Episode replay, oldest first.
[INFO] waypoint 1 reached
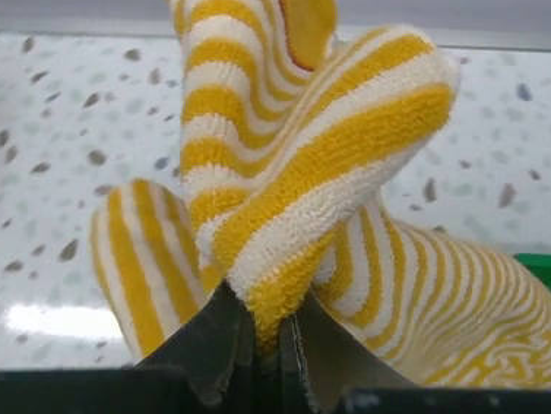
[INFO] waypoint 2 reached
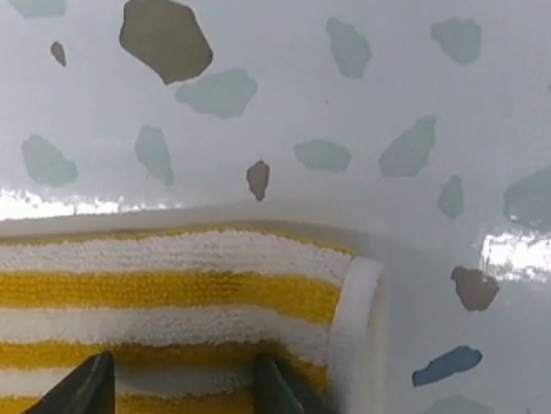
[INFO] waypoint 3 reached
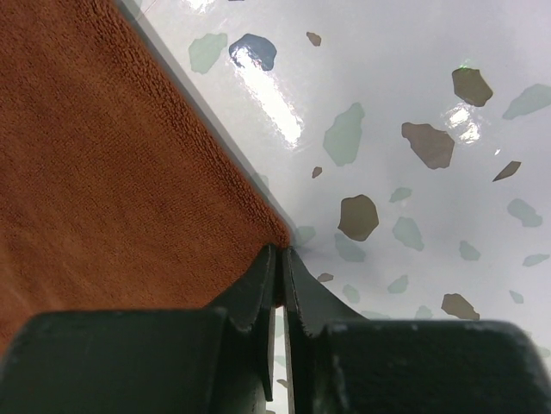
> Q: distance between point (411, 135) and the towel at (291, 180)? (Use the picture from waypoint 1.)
roughly 23 mm
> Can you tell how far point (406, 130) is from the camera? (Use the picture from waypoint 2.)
The camera is 139 mm from point (406, 130).
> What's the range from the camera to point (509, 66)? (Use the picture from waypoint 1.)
Maybe 609 mm.
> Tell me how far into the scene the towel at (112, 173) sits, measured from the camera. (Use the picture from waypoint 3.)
It's 144 mm away.
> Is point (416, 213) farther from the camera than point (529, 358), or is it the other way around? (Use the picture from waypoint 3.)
Point (416, 213) is the more distant one.
